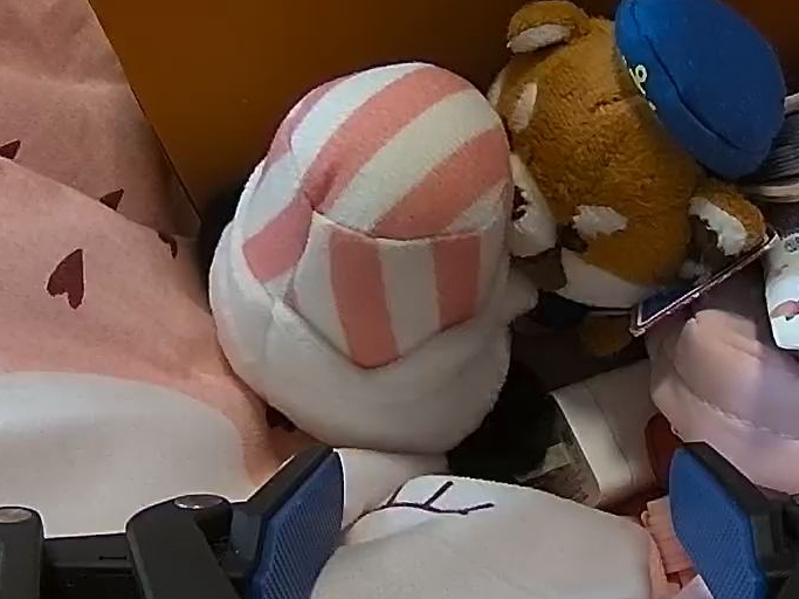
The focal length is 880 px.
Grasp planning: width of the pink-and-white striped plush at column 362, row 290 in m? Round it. 0.07
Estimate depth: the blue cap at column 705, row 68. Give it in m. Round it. 0.18
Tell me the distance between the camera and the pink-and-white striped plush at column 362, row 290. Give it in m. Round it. 0.17
